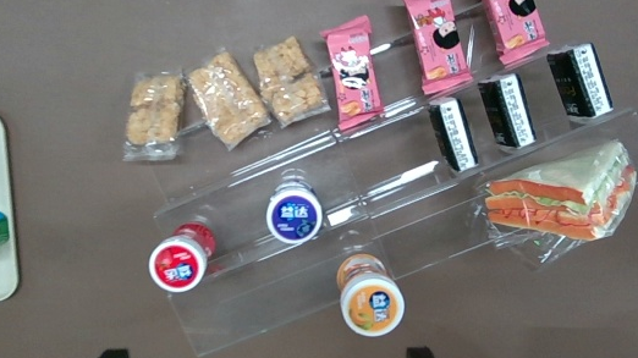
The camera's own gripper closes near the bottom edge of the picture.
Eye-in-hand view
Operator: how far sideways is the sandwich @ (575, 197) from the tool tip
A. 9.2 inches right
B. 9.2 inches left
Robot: A
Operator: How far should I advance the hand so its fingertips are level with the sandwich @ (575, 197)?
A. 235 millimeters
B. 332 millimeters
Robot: A
